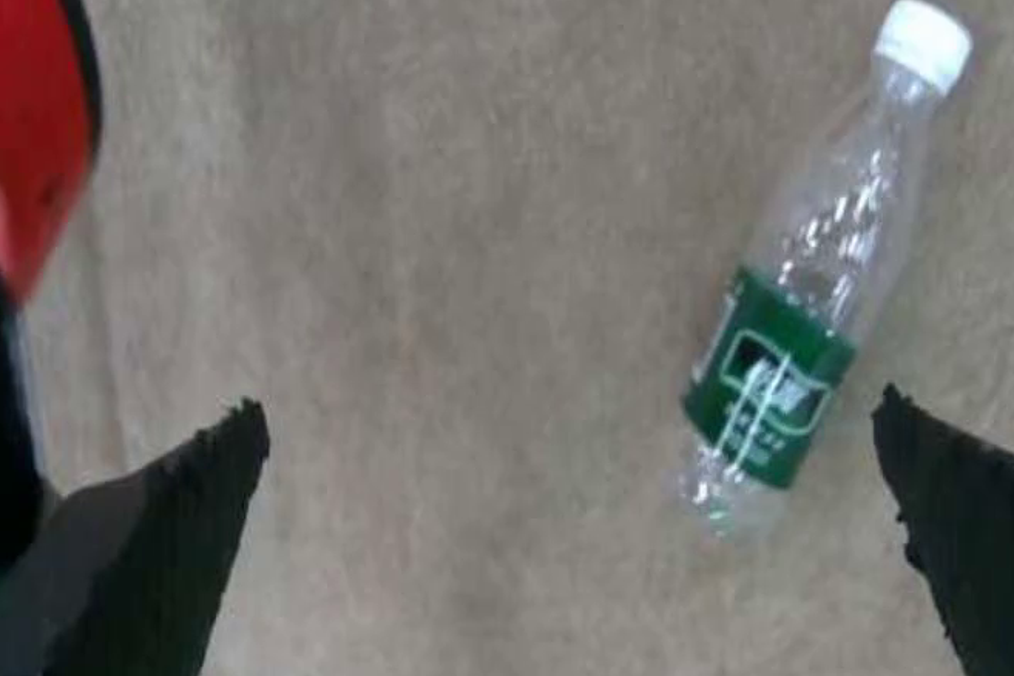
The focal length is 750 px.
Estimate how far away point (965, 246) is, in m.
0.328
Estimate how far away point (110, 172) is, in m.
0.564
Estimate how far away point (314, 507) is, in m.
0.530
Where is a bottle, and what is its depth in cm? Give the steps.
Location: (814, 283)
Edge pixels: (757, 234), (886, 299)
Apparent size = sqrt((886 - 757)^2 + (299 - 234)^2) = 144 px
Physical size: about 6.0 cm
Depth = focal length * physical size / apparent size = 750 * 6.0 / 144 = 31.2 cm
